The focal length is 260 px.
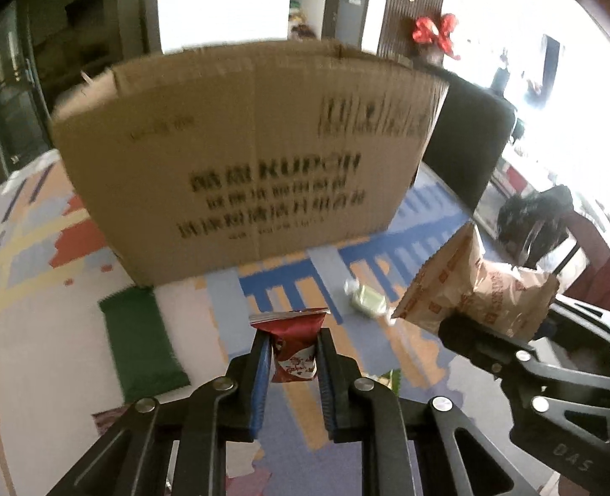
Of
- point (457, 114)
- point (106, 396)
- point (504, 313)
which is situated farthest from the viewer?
point (457, 114)

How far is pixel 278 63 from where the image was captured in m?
0.09

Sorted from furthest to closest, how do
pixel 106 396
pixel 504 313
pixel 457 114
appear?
pixel 457 114
pixel 106 396
pixel 504 313

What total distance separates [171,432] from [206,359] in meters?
0.10

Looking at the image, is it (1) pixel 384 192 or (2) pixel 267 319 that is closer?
(2) pixel 267 319

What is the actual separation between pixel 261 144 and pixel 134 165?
65 mm

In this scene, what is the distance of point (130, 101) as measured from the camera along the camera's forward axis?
0.08 meters

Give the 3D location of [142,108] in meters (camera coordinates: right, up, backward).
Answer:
(-0.068, 0.062, -0.083)

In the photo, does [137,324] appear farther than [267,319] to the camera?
Yes

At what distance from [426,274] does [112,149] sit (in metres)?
0.16

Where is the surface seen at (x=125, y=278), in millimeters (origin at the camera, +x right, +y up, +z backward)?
(-154, -23, -184)

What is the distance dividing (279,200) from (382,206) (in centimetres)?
9.2

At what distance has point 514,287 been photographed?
0.307 feet

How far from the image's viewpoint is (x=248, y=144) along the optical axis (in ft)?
0.40

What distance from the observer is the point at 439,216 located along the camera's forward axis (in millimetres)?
273

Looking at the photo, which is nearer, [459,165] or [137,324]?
[137,324]

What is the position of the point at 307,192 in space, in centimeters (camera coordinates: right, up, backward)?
(0.2, 3.6, -16.4)

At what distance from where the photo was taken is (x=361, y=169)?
0.535 feet

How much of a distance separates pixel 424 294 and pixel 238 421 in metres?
0.10

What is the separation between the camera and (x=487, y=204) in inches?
61.56

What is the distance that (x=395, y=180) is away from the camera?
0.18 metres

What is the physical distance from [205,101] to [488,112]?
0.68 m

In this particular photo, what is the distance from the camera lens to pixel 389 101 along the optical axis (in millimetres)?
125
